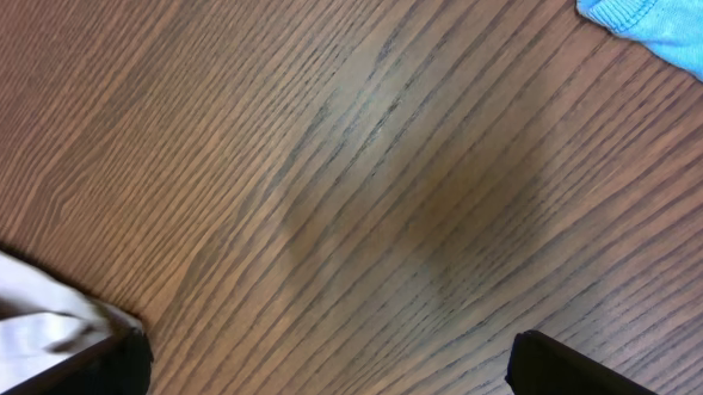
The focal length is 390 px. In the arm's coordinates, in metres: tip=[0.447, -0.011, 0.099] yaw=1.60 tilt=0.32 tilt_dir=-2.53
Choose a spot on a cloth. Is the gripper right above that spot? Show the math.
Cloth: at (665, 20)
Going straight down, the gripper lands at: (367, 243)
Offset right in the image ≈ 0.119 m
Offset up in the image ≈ 0.100 m
Image right, in the arm's axes = (cos(yaw), sin(yaw)) = (cos(1.60), sin(1.60)) = (-0.029, 1.000)
Image up, in the arm's axes = (-sin(yaw), cos(yaw)) = (-1.000, -0.029)
Move = offset right * image right + offset up * image up = 0.119 * (-0.029, 1.000) + 0.100 * (-1.000, -0.029) = (-0.103, 0.116) m
New position = tip + move = (0.447, -0.011) + (-0.103, 0.116) = (0.344, 0.105) m
Length of the move = sqrt((-0.103)^2 + 0.116^2) = 0.155 m
Lined up (within 0.02 m)? 0.155 >= 0.02, so no
